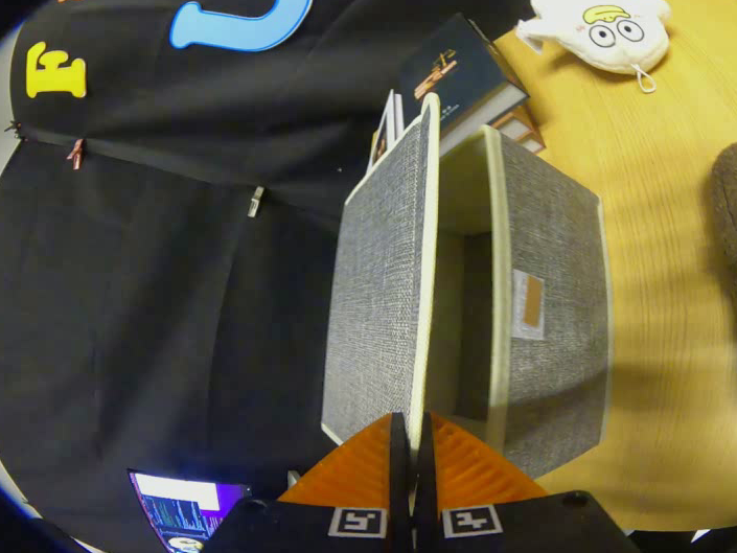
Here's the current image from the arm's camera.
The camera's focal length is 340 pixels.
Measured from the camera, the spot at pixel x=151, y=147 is 83.7 centimetres away.
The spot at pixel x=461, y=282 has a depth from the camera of 42.1 centimetres.
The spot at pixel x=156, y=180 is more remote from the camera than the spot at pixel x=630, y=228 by 66.1 centimetres.
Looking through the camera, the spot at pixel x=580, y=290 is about 23.1 centimetres away.
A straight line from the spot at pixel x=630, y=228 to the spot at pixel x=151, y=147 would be 117.6 centimetres long.
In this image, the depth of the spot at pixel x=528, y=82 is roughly 40.0 centimetres.
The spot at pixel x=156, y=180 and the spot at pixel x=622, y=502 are 133.7 centimetres apart.
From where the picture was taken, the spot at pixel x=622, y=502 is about 18.7 centimetres away.
